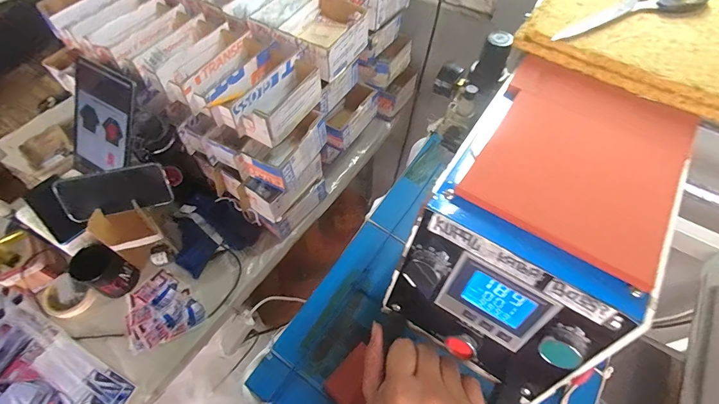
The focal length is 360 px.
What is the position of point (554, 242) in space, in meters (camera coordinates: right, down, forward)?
(0.141, 0.029, 0.263)

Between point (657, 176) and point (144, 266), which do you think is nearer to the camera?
point (657, 176)

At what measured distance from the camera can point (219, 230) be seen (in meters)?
0.814

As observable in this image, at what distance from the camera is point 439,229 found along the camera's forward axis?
0.273m

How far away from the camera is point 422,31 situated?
98.7 cm

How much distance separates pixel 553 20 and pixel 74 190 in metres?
0.775

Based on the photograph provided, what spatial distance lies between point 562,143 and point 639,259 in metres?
0.110

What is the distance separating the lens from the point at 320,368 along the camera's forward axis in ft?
1.690

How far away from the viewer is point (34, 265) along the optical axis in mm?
731

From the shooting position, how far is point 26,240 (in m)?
0.787

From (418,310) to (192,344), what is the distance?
21.03 inches

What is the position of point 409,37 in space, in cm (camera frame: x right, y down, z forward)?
(13.5, -44.6, 98.7)

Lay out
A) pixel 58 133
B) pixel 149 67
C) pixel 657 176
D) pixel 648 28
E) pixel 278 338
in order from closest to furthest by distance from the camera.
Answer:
pixel 657 176 → pixel 648 28 → pixel 278 338 → pixel 149 67 → pixel 58 133

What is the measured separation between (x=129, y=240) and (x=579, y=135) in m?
0.766

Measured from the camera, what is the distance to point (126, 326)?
2.436 feet

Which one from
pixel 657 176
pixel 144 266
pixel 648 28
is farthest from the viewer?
pixel 144 266

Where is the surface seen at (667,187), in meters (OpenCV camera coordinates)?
(0.237, -0.011, 0.280)

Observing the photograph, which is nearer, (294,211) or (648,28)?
(648,28)

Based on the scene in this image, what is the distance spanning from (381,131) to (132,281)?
2.292 ft

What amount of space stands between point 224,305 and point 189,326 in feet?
0.246

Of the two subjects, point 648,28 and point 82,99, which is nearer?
point 648,28

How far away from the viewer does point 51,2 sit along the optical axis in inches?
32.54

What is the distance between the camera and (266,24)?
770mm
